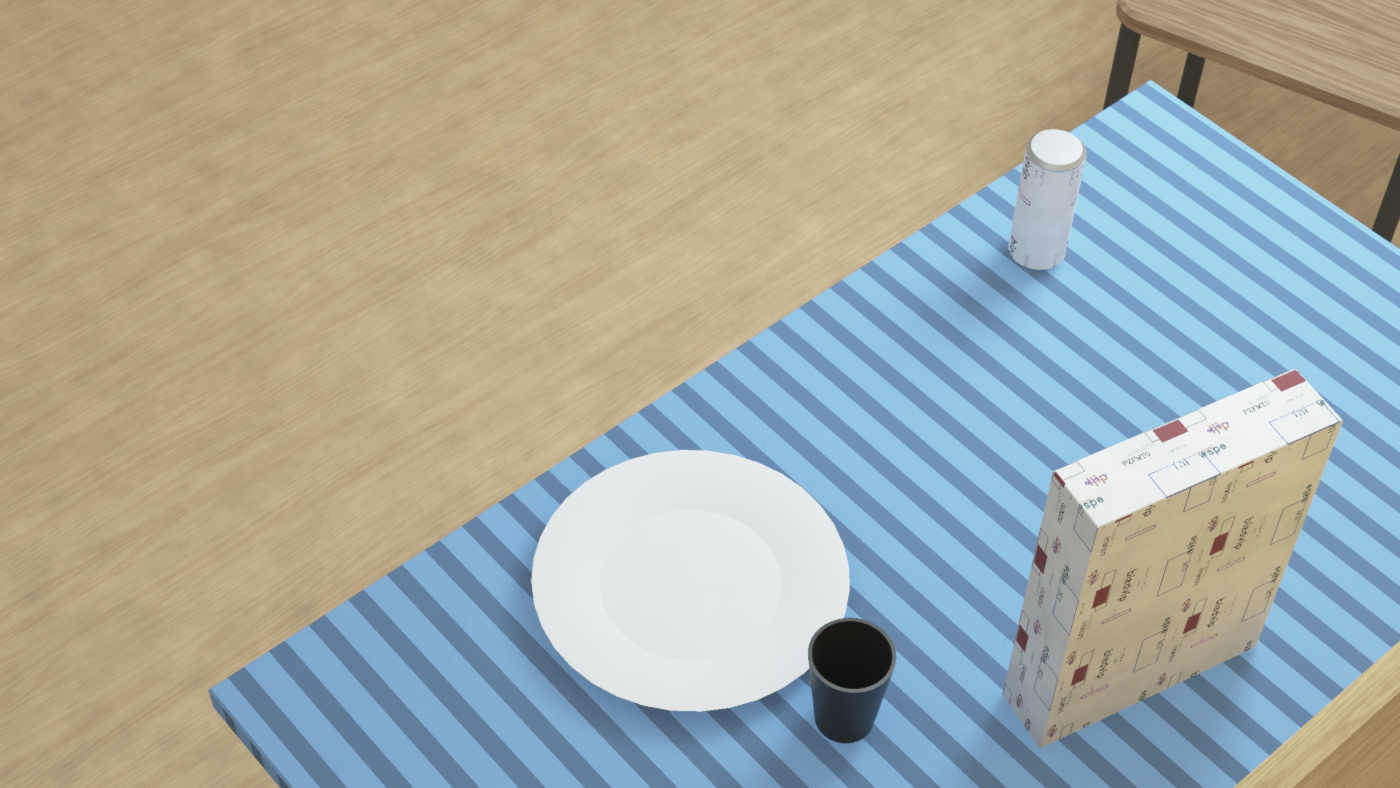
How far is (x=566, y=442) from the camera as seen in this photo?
2.804m

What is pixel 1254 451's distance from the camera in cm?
145.3

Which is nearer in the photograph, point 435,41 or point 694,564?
point 694,564

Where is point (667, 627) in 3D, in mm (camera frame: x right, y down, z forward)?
(-26, 186, 1691)

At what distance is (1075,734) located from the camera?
1637 millimetres

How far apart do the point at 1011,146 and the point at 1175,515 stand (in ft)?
5.881

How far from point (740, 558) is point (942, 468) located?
0.653 feet

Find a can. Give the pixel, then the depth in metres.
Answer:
(1046, 199), 1.879 metres

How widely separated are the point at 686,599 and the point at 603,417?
44.80 inches

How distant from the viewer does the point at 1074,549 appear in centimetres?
145.3

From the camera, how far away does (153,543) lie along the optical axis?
269.0cm

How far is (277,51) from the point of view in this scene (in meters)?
3.297

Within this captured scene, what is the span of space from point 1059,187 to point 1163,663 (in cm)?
45.9

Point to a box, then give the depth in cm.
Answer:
(1165, 554), 148.9 cm

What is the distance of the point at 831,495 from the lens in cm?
178.3

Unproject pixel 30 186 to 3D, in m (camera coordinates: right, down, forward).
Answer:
(-0.979, -0.303, 3.099)

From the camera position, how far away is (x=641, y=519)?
1.759m

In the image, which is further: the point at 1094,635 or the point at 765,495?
the point at 765,495

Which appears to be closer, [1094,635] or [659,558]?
[1094,635]
